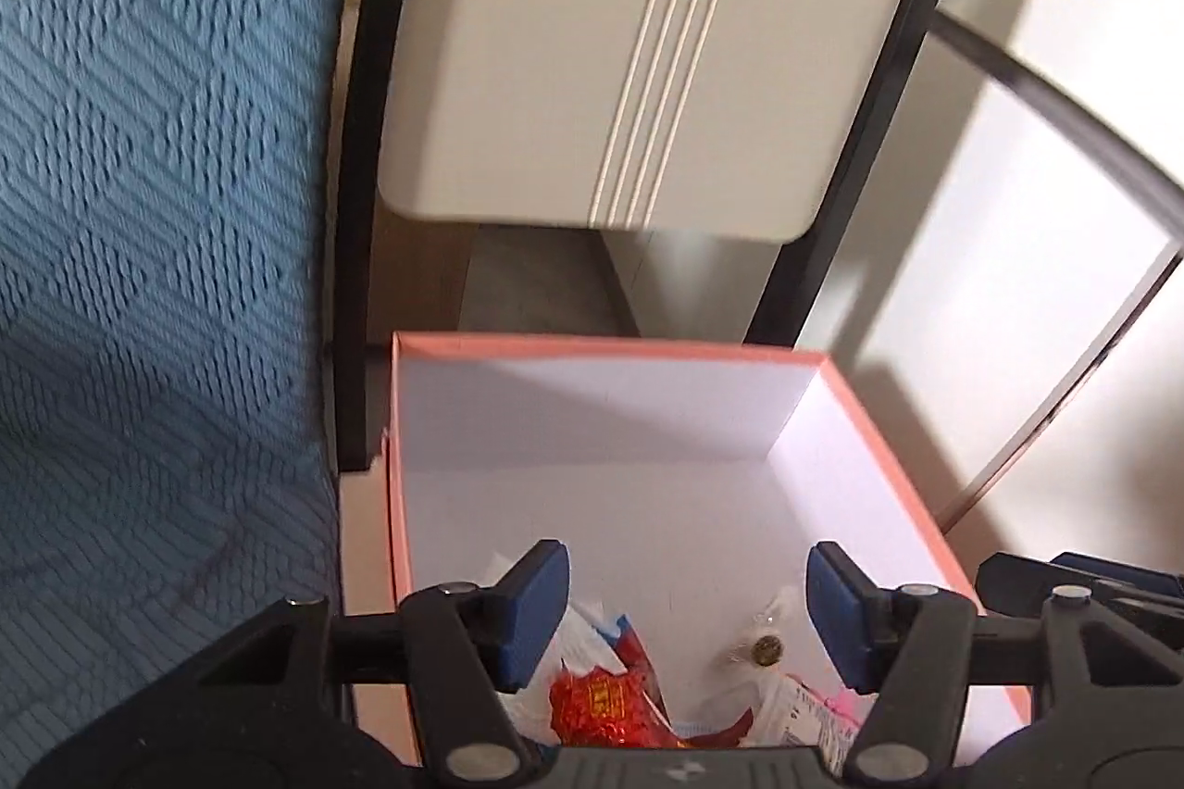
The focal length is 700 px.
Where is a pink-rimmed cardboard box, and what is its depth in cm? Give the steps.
Pixel: (599, 349)
Opposite edges: (672, 714), (687, 342)
Span in pixels = sqrt((687 - 672)^2 + (714 - 342)^2) = 372 px
True span: about 24.3 cm
Depth = focal length * true span / span in pixels = 700 * 24.3 / 372 = 45.7 cm
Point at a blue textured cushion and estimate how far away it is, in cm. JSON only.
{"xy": [118, 185], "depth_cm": 26.8}
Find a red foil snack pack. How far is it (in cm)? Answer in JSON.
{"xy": [604, 704], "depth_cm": 30.0}
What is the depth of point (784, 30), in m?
0.378
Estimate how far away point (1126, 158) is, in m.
0.395
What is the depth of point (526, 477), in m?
0.486
